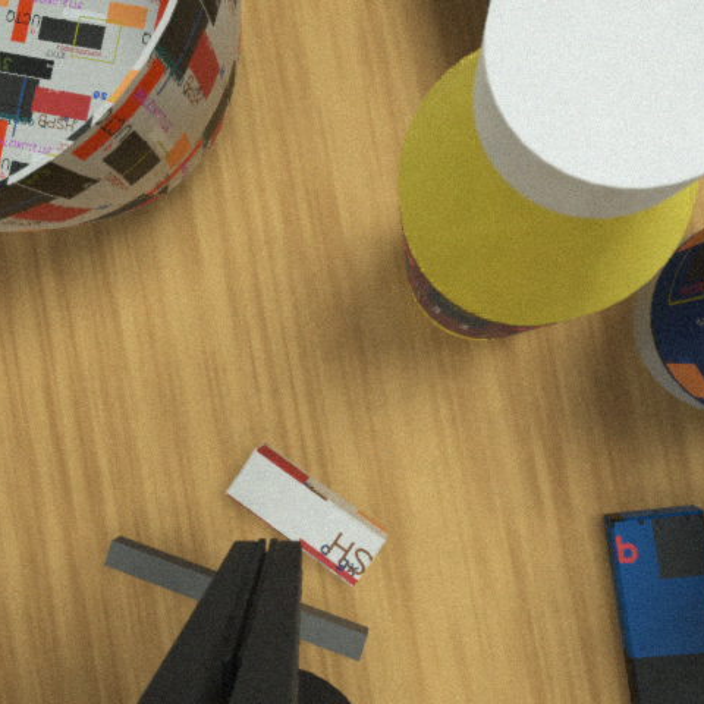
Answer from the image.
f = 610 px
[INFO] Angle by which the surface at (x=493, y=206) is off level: 68°
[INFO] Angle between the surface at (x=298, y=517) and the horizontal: 0°
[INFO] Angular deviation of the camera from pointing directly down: 6°
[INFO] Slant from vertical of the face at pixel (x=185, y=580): 90°
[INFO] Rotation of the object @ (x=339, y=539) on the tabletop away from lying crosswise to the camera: 34°
